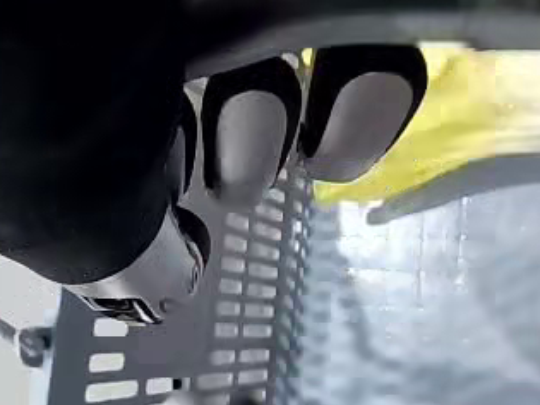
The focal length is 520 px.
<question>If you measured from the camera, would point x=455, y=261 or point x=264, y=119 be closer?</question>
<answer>Point x=264, y=119.</answer>
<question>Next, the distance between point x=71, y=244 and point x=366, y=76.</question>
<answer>0.059 m.</answer>
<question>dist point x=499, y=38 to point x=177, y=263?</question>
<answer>0.065 m.</answer>
